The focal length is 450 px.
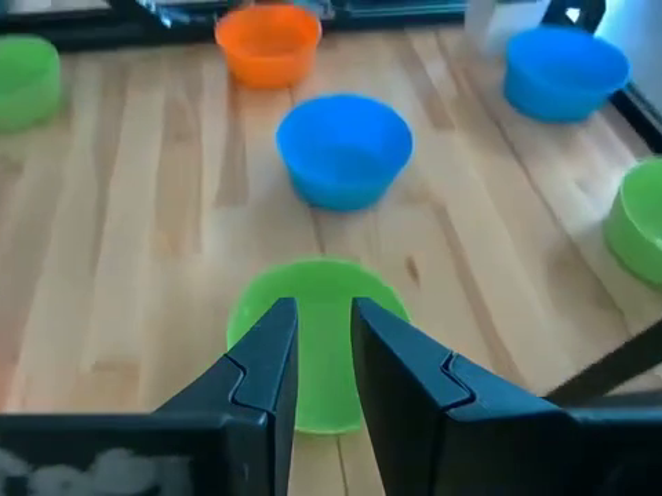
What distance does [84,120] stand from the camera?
18.28 inches

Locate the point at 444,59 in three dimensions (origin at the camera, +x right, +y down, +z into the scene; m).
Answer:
(0.137, -0.230, 0.558)

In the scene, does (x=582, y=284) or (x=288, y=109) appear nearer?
(x=582, y=284)

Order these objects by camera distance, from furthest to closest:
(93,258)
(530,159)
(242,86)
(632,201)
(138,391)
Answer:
(242,86)
(530,159)
(632,201)
(93,258)
(138,391)

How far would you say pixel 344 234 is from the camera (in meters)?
0.392

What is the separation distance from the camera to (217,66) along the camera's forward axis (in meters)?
0.532

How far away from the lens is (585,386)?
257 mm

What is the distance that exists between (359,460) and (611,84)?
17.60 inches

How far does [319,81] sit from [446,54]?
168 mm

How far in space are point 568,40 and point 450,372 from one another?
562mm

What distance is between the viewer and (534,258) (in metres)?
0.388

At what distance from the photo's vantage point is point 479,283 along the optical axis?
370 millimetres

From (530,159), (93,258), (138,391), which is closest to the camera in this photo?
(138,391)

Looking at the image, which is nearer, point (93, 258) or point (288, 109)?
point (93, 258)

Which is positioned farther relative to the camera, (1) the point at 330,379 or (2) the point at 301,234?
(2) the point at 301,234

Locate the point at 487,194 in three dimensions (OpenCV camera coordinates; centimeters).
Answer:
(14.4, -4.9, 42.8)

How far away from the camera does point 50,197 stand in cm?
39.7

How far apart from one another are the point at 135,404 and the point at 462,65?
506 mm

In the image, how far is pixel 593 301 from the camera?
1.206 feet

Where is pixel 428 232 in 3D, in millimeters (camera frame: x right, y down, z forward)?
(83, -14, 398)

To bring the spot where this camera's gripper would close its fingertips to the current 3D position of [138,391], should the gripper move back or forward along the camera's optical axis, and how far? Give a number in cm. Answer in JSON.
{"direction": "forward", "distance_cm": 19.1}

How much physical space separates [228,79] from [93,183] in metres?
0.204

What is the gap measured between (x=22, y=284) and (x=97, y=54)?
34.1 centimetres

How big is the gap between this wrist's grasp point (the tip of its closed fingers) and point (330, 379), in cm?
21.7

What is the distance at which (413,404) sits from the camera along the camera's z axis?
2.78 inches

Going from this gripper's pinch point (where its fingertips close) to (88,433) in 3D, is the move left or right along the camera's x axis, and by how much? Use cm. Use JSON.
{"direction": "left", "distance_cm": 1.9}

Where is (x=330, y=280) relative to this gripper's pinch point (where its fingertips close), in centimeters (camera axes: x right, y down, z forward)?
(-0.2, 0.6, 22.1)
